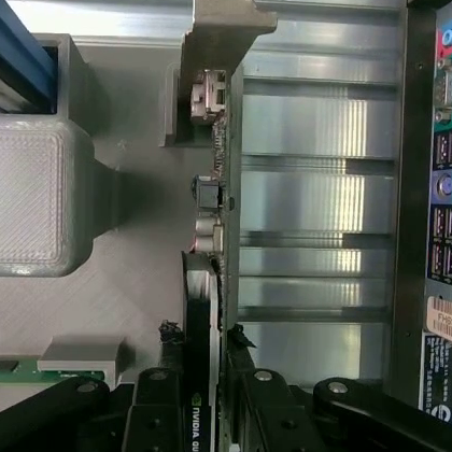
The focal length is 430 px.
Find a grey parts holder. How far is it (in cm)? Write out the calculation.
Pixel: (13, 183)
Edge pixels: (16, 115), (16, 276)
Size in the image = 276 - 115 = 161 px
Actual size ≈ 2.8 cm
Depth = focal length · actual size / size in the image = 430 · 2.8 / 161 = 7.5 cm
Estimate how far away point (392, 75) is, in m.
0.223
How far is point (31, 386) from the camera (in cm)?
18.7
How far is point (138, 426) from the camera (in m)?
0.081
